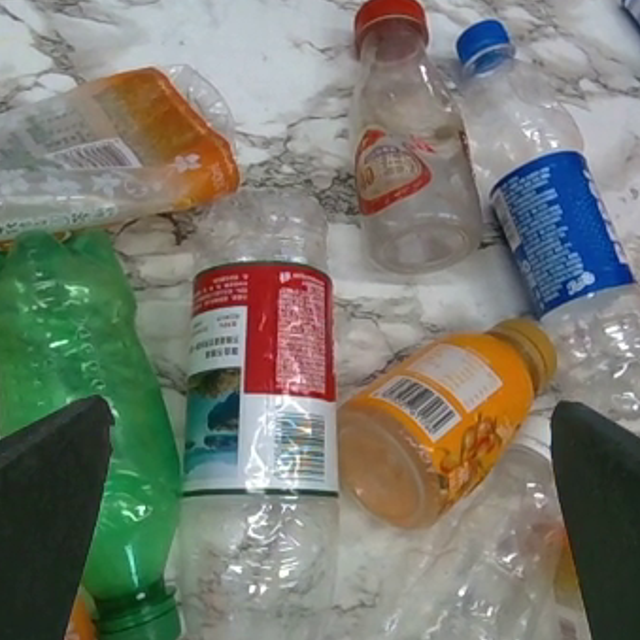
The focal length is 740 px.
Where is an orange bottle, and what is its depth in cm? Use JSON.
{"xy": [425, 433], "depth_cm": 29.3}
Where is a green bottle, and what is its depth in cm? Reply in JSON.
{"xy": [48, 301], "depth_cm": 26.1}
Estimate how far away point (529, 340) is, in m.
0.361
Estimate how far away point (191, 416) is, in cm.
28.8
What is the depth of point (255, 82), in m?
0.389
